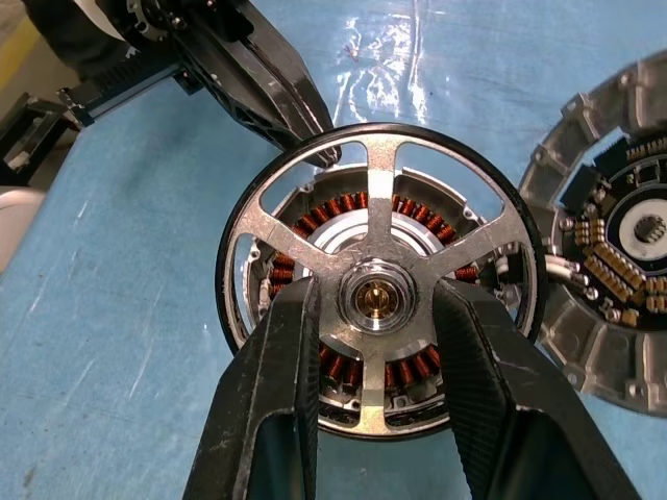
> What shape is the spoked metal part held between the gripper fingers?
It is round, like a wheel.
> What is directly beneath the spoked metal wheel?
A ring of copper coils in a metal housing
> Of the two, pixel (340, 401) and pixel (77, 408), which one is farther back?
pixel (77, 408)
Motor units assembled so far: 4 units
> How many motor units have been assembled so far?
So far, 4 units have been assembled.
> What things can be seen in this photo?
Black gripper fingers, a spoked metal wheel, copper coils, a metal housing with electronics, a blue surface
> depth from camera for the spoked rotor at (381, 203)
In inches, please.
3.7
